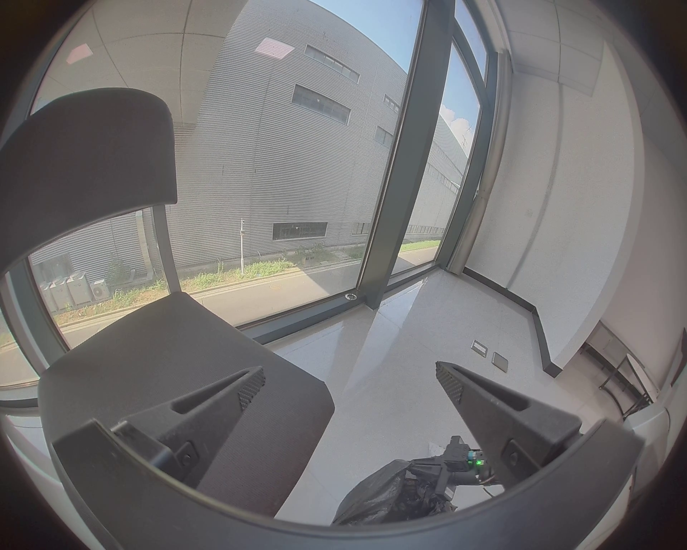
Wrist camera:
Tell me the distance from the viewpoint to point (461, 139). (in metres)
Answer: 1.268
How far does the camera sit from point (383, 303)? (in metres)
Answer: 1.194
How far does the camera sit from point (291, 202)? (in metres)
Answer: 0.612
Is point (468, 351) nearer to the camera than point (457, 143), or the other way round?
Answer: point (468, 351)
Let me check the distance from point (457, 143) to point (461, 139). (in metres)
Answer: 0.122
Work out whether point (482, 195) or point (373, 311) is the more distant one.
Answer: point (482, 195)
